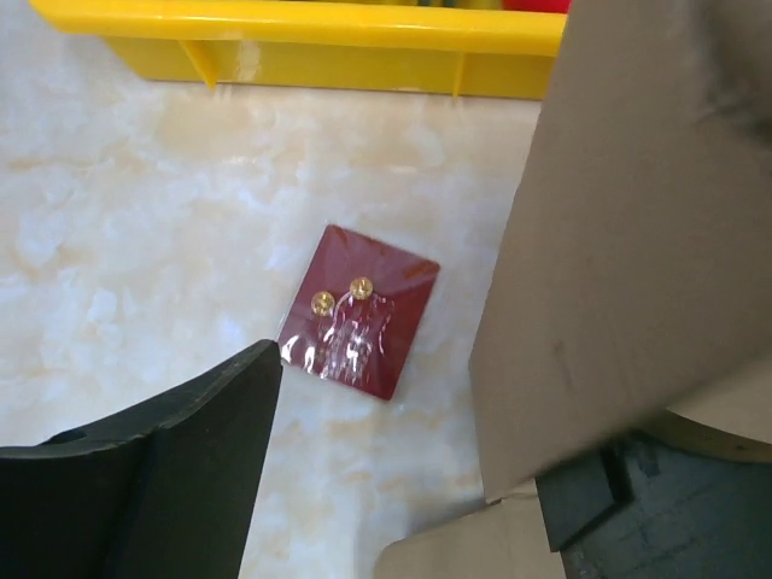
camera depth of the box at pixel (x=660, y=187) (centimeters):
6
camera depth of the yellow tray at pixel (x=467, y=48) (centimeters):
19
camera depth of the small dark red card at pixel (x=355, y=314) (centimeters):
22
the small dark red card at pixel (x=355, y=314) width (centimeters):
6
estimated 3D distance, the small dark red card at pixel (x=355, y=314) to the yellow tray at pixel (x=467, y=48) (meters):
0.12
